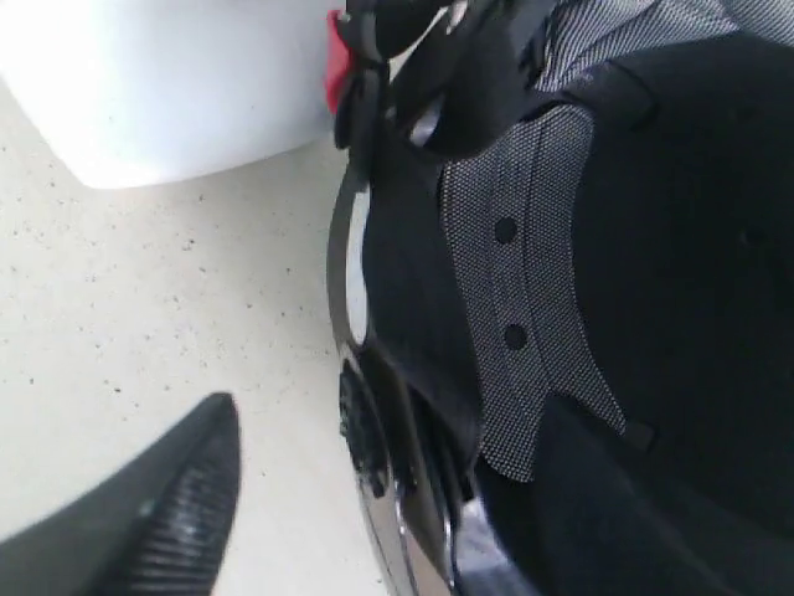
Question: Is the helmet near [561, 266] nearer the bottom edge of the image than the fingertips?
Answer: No

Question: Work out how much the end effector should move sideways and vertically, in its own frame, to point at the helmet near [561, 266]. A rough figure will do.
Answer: Right 0.08 m; down 0.03 m

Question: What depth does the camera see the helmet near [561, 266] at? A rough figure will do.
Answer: 0.29 m

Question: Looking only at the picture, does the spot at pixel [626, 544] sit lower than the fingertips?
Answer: Yes

